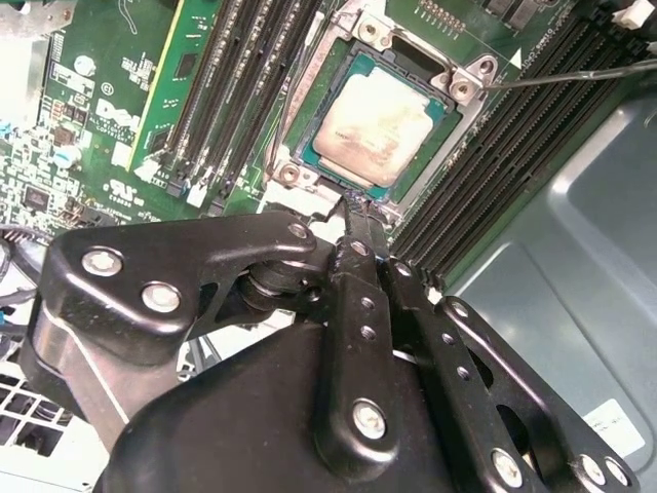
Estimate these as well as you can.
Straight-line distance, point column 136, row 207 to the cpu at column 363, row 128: 12.4 cm.
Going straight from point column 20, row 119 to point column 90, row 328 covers 15.8 cm.
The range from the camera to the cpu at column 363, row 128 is 17.9 cm.
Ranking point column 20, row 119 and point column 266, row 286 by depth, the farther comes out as point column 20, row 119.
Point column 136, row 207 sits 21.0 cm from the camera.
